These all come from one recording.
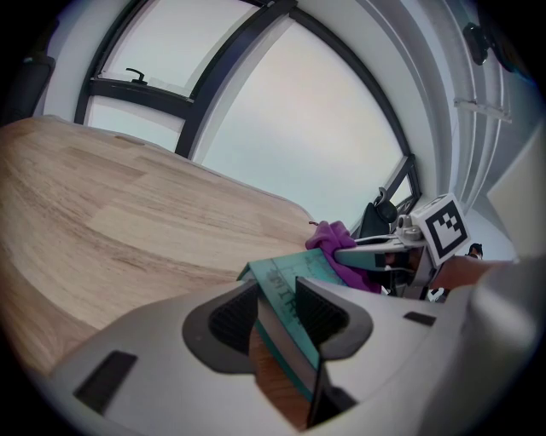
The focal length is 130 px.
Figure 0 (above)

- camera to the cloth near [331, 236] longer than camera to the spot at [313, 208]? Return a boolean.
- false
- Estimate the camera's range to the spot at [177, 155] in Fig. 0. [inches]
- ~11.9 inches
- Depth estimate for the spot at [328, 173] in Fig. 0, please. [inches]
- ~34.4 inches
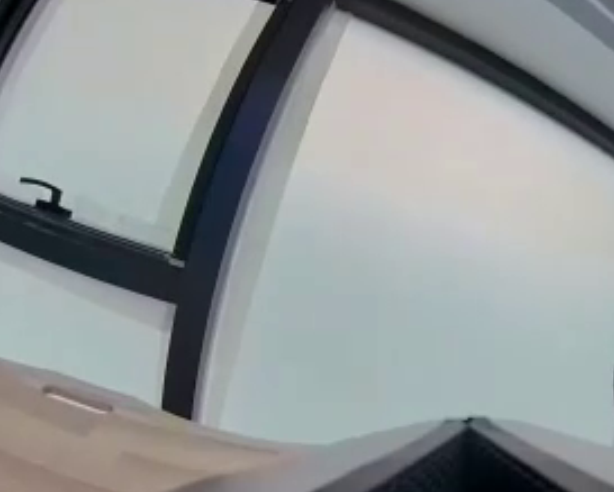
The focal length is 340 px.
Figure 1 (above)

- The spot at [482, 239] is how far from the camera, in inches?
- ~35.3 inches
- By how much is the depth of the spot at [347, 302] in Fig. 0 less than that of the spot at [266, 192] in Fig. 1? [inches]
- 33.6 inches
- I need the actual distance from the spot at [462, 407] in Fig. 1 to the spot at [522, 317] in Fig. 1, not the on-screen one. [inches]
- ~13.6 inches
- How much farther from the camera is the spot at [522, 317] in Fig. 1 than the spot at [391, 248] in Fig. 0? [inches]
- 29.9 inches
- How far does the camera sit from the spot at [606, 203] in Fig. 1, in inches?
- ~34.8 inches
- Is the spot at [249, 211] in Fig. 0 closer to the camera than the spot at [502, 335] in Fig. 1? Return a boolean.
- true
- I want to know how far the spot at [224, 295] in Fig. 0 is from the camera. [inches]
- ~2.9 inches
